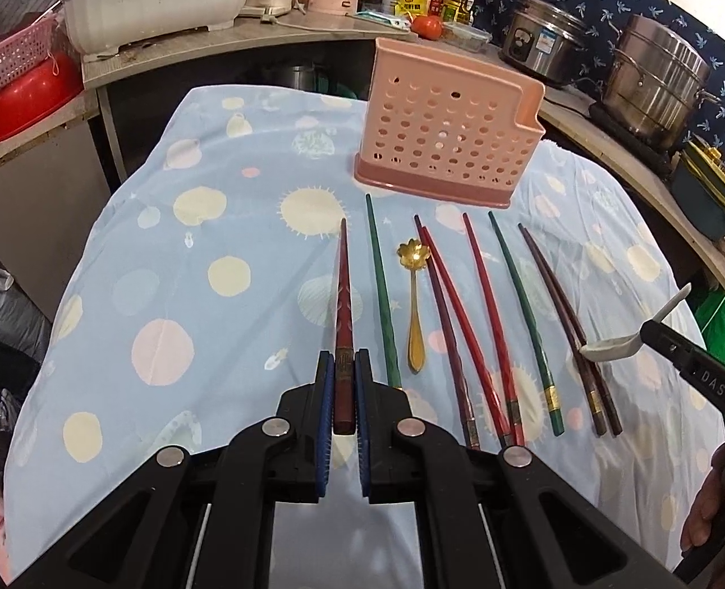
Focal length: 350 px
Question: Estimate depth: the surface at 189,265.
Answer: 250 mm

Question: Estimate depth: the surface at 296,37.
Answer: 545 mm

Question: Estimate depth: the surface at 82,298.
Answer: 211 mm

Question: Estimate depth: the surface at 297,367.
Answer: 224 mm

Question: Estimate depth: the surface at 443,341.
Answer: 256 mm

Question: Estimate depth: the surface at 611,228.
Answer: 404 mm

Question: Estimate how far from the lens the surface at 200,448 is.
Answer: 175 mm

